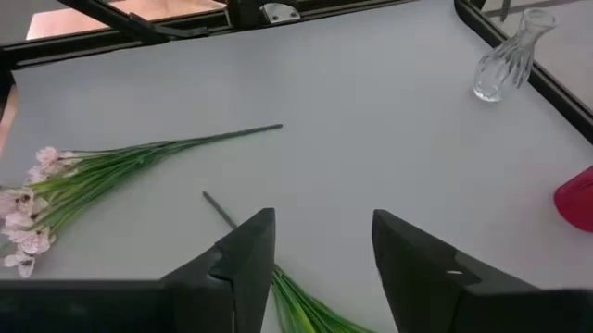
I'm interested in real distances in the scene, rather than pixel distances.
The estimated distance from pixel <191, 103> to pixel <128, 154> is 10.4 cm.
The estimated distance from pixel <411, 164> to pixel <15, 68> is 56.4 cm.
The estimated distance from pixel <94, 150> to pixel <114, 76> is 12.4 cm.
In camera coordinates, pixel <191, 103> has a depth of 39.8 cm.
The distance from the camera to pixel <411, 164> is 35.4 cm.
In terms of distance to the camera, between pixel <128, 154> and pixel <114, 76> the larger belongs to pixel <114, 76>.
